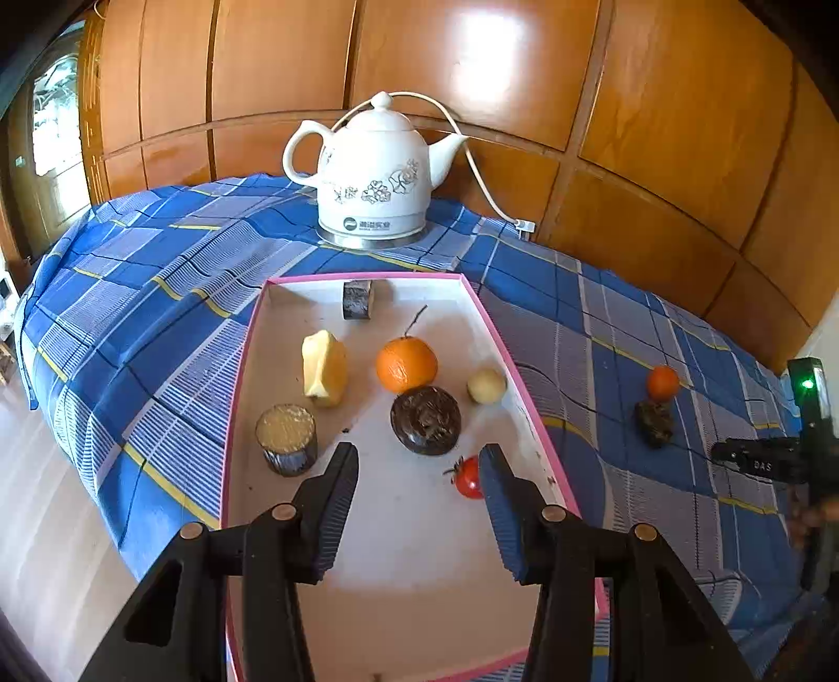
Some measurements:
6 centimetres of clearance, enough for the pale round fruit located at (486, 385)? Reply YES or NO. YES
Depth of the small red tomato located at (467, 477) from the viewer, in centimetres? Approx. 17.0 centimetres
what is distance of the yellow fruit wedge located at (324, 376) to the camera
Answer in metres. Approx. 0.191 metres
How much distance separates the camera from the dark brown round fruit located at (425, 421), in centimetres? Approx. 18.7 centimetres
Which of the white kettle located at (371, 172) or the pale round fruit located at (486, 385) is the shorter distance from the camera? The pale round fruit
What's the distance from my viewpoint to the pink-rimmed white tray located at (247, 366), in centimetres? Approx. 20.0 centimetres
